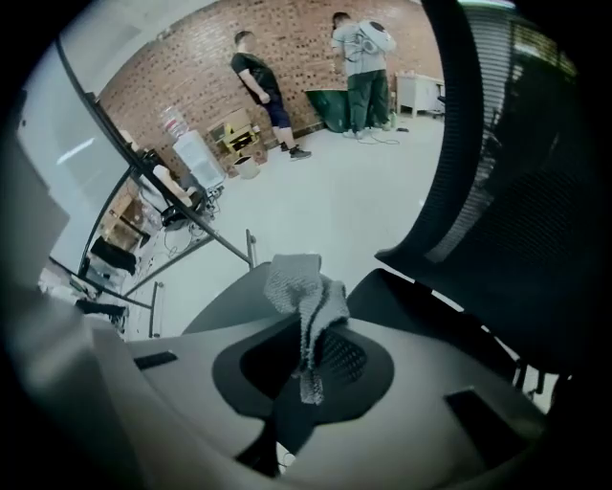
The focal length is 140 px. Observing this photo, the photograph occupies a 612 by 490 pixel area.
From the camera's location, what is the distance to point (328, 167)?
4.435 feet

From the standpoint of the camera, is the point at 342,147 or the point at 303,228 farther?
the point at 342,147

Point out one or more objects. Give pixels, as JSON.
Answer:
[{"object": "grey cloth", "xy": [306, 288]}]

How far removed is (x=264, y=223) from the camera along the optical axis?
1.17 meters

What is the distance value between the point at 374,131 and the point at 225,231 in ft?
7.38

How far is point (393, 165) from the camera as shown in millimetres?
1147

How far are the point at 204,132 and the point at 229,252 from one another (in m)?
1.92

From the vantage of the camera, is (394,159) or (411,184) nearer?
(411,184)

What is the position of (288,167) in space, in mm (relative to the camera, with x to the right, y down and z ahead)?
(-222, -867, 1573)

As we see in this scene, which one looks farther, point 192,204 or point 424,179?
point 192,204

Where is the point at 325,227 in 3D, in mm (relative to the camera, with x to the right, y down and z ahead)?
(125, -95, 975)

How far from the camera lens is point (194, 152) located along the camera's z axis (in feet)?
4.87

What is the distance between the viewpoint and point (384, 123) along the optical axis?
4.980 ft

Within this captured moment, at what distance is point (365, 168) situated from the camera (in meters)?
1.20

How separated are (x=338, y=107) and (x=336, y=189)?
1.28m

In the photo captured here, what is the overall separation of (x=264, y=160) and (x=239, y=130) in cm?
51.2

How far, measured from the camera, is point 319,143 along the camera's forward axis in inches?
68.12

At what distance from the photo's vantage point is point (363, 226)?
2.943ft
